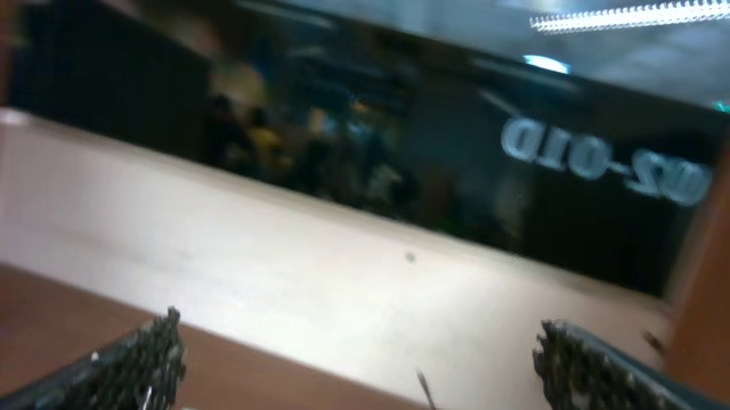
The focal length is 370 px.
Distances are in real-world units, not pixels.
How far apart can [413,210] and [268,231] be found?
0.34 m

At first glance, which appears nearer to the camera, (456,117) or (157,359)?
(157,359)

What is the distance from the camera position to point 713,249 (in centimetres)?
71.9

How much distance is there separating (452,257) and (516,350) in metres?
0.25

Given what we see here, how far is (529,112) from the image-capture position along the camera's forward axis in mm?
805

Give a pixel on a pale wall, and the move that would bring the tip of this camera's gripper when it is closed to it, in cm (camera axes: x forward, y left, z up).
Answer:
[341, 273], offset (77.1, 4.7, -12.8)

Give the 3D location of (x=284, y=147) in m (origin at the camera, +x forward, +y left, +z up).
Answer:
(0.864, 0.180, 0.132)

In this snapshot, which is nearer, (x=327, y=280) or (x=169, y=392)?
(x=169, y=392)

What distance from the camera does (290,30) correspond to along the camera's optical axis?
0.84m

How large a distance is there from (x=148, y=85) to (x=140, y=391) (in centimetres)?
99.3

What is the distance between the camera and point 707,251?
0.73 m

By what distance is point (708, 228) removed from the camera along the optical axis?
29.22 inches

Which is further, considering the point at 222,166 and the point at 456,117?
the point at 222,166

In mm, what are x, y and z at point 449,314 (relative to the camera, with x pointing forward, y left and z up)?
(843, -201, -253)

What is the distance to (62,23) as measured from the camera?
2.977 ft

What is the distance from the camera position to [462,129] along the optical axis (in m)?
0.82

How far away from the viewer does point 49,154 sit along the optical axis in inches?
36.75

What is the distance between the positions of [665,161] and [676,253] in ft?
0.66
